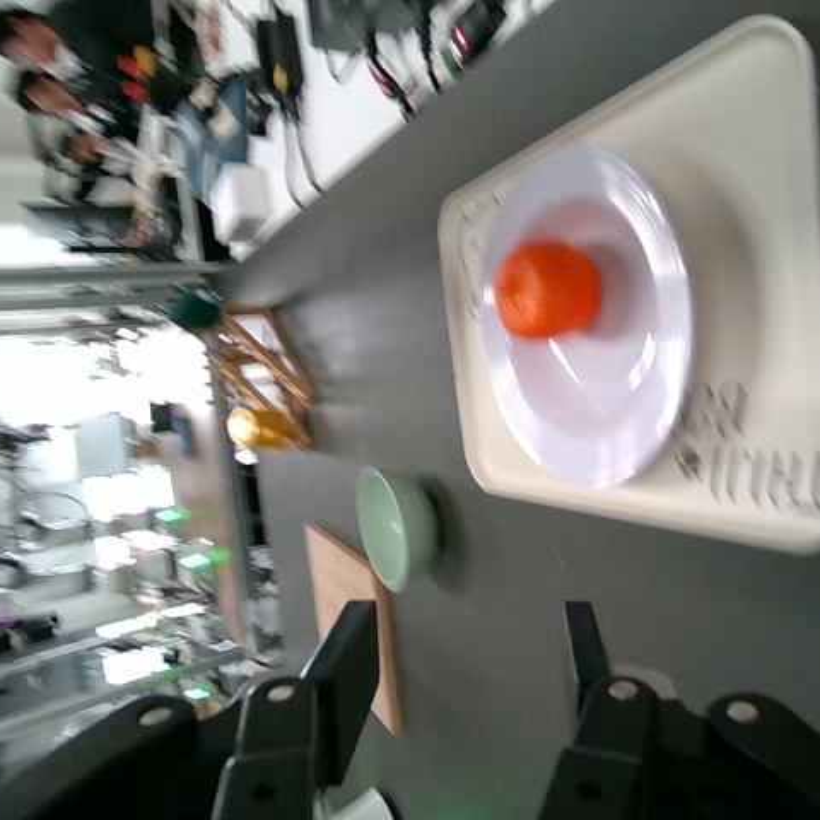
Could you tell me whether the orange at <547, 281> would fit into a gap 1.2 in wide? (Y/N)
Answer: N
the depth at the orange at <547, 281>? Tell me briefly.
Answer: About 16.5 in from the camera.
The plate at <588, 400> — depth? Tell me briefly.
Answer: Roughly 18.7 in.
